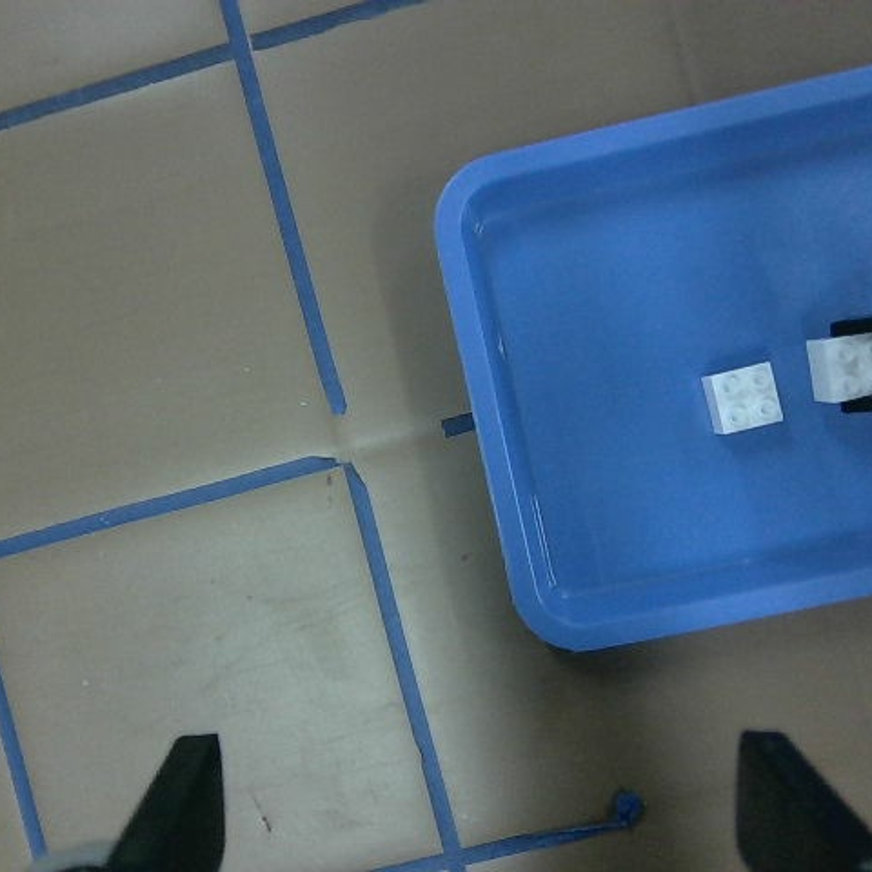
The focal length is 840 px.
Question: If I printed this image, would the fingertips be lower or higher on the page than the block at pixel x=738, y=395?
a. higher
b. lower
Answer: b

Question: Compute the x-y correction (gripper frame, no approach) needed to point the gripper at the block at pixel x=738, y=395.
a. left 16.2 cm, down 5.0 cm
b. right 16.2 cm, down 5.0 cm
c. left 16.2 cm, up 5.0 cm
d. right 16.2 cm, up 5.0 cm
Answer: d

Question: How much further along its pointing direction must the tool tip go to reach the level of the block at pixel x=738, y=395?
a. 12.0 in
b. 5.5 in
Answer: a

